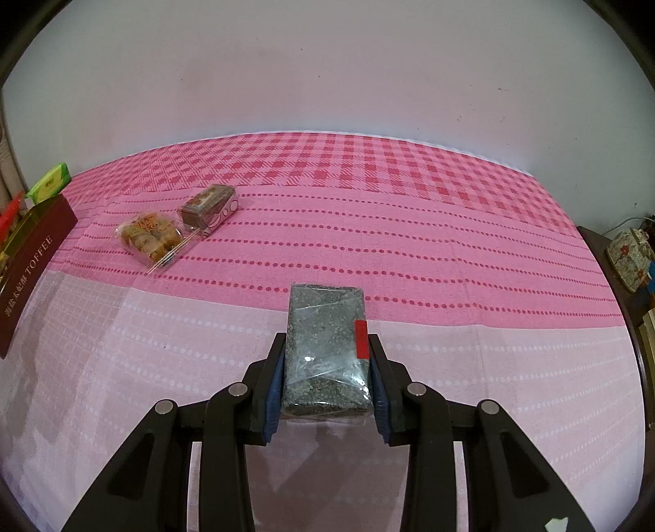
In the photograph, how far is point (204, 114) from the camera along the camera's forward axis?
30.8 centimetres

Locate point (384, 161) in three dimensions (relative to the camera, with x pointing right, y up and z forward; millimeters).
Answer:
(67, 134, 264)

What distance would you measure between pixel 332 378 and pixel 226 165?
10.62 inches

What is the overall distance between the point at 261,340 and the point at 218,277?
56mm

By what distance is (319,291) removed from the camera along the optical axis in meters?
0.116

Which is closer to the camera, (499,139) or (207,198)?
(207,198)

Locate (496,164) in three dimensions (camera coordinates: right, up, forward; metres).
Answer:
(0.269, 0.179, 0.305)

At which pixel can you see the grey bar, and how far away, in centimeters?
(325, 348), 9.8 centimeters

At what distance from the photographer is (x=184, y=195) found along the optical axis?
222 millimetres

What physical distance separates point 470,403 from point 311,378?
3.40 inches

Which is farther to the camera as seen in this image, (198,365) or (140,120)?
(140,120)

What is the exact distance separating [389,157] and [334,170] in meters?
0.080

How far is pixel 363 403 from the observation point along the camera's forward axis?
0.084 metres

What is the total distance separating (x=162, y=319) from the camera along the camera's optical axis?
0.437 feet

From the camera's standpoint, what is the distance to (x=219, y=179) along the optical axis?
0.239 metres

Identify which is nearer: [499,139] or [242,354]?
[242,354]

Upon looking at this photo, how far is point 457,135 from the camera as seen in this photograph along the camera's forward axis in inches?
11.85

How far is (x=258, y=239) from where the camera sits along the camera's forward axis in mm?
178
